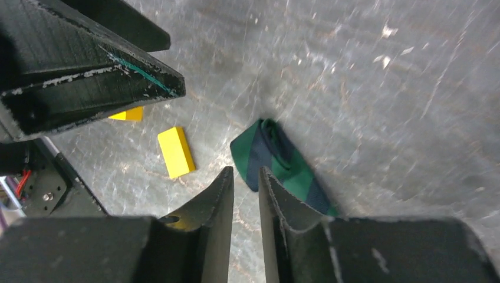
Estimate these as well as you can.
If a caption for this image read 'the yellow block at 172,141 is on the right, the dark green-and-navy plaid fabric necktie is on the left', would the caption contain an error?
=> yes
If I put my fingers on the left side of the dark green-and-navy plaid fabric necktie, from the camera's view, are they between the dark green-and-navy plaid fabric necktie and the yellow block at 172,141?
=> yes
